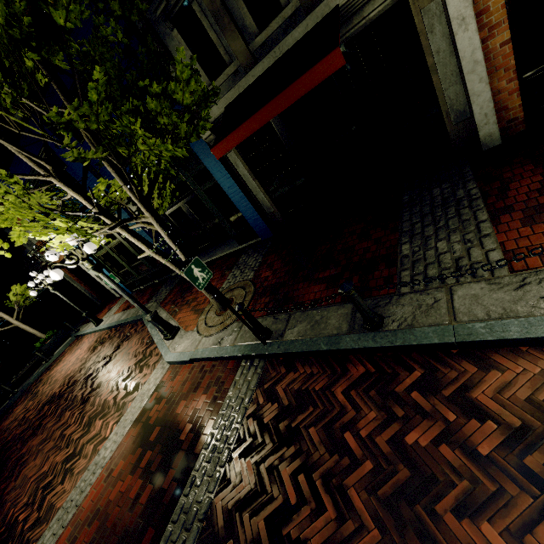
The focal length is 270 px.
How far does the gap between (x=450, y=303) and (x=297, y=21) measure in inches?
233

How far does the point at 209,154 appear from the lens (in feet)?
24.3

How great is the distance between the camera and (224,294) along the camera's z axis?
685cm

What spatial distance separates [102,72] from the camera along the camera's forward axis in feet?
9.48

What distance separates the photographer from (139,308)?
6906 millimetres

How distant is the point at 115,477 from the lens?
189 inches

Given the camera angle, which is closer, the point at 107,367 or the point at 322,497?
the point at 322,497

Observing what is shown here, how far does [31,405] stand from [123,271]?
21.5ft

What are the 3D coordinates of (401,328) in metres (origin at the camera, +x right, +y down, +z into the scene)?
(1.66, 0.72, 3.48)

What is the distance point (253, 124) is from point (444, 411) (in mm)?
5229

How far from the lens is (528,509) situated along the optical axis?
6.44 feet

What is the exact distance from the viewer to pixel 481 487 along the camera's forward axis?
2.17 m

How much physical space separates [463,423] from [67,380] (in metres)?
12.8

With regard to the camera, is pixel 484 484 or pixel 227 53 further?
pixel 227 53

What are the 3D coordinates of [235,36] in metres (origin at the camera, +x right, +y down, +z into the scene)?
(-0.77, -4.93, 5.68)

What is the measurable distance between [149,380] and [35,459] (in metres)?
3.97

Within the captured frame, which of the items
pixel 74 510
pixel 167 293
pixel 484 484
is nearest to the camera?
pixel 484 484

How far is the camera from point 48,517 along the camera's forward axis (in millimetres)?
5070

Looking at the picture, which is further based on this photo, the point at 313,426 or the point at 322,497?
the point at 313,426

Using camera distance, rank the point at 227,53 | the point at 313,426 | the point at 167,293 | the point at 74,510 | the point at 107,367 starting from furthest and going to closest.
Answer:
the point at 167,293 → the point at 107,367 → the point at 227,53 → the point at 74,510 → the point at 313,426

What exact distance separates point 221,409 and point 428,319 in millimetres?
3439

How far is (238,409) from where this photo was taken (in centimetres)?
428

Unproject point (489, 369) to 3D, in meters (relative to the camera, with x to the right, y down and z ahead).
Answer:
(2.18, 0.98, 2.73)
